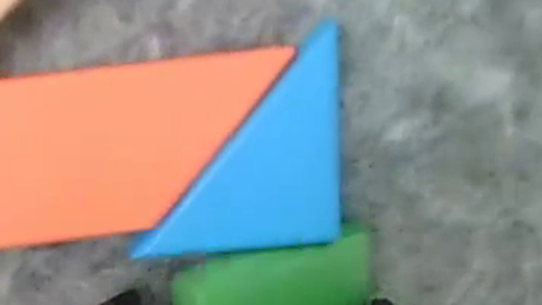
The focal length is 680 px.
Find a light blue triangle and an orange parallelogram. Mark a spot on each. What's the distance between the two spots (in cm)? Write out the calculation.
Light blue triangle: at (271, 170), depth ≈ 10.7 cm
Orange parallelogram: at (68, 176), depth ≈ 10.3 cm
Gap across the image ≈ 3.1 cm
Depth gap = 10.7 - 10.3 = 0.4 cm
Distance = √(gap across the image² + depth gap²) = √(3.1² + 0.4²) = 3.1 cm
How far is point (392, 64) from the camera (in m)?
0.111
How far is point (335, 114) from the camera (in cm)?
10.6
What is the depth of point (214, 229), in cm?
10.9
